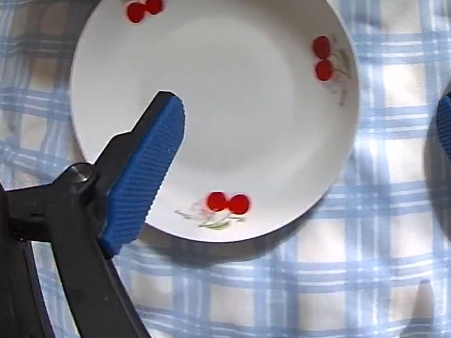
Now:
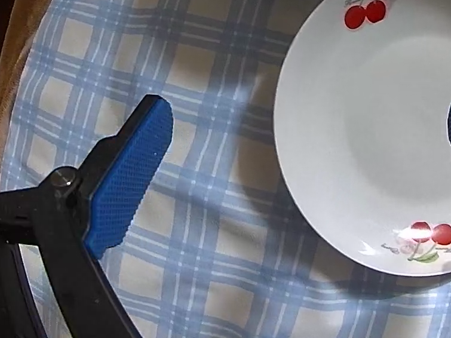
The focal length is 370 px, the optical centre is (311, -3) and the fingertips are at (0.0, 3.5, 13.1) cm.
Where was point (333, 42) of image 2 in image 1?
[121, 37]
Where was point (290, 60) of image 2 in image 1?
[78, 59]
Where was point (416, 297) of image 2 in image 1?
[230, 269]
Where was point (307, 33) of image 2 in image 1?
[92, 34]
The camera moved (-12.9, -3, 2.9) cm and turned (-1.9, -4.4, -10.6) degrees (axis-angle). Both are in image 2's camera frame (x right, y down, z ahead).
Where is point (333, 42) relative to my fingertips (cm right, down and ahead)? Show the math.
Same point in image 1: (121, 37)
Lens distortion: too large to triangulate
Depth ≈ 21.2 cm
Right of the camera = (x - centre x) × depth / focal length = (333 - 311) × 21.2 / 370 = 1.3 cm
Down from the camera = (y - centre y) × depth / focal length = (42 - (-3)) × 21.2 / 370 = 2.6 cm
Offset = (right, down, depth) - fingertips = (1.3, 2.6, 21.2) - (0.0, 3.5, 13.1) = (1.3, -0.9, 8.1) cm
If I closed now, would that point be between the fingertips? no
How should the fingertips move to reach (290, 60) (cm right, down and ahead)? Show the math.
Same point in image 1: (78, 59)
Lens distortion: too large to triangulate
Depth ≈ 19.0 cm
Right of the camera = (x - centre x) × depth / focal length = (290 - 311) × 19.0 / 370 = -1.1 cm
Down from the camera = (y - centre y) × depth / focal length = (60 - (-3)) × 19.0 / 370 = 3.2 cm
Offset = (right, down, depth) - fingertips = (-1.1, 3.2, 19.0) - (0.0, 3.5, 13.1) = (-1.1, -0.3, 5.9) cm
If I closed now, would that point be between the fingertips? no
